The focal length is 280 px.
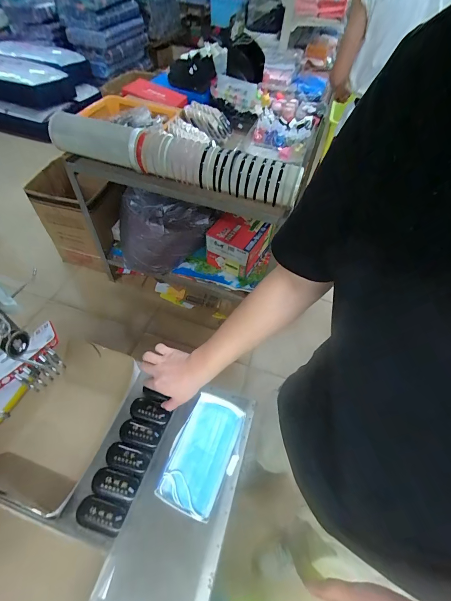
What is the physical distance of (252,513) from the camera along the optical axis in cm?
117.5

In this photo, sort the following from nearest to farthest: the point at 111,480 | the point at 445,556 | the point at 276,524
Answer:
the point at 445,556 < the point at 111,480 < the point at 276,524

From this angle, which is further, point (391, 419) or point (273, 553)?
point (273, 553)

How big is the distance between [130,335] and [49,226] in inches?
28.99

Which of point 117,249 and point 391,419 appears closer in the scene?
point 391,419

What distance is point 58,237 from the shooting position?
1610 millimetres

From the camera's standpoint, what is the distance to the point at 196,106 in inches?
57.52

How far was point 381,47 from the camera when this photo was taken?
1116mm

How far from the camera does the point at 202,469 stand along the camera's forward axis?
50.5cm

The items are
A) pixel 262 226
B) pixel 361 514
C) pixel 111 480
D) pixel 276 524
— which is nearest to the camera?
pixel 361 514

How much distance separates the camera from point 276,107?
5.413ft

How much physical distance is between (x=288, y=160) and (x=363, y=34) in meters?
0.516

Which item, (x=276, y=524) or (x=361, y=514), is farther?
(x=276, y=524)

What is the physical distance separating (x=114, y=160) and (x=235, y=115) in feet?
2.518

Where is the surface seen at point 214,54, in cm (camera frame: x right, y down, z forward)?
(-7.3, -159.0, 183.2)

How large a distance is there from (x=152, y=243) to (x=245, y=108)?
0.958 meters

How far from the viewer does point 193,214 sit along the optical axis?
1.447m

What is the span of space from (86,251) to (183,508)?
156.0 cm

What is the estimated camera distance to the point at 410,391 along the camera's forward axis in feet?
1.369

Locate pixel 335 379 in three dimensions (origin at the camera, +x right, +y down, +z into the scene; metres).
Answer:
(0.182, 0.130, 0.466)

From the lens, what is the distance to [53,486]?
1.730ft

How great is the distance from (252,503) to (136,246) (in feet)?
4.159

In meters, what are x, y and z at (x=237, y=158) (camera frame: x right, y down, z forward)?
(0.042, -0.506, 1.009)
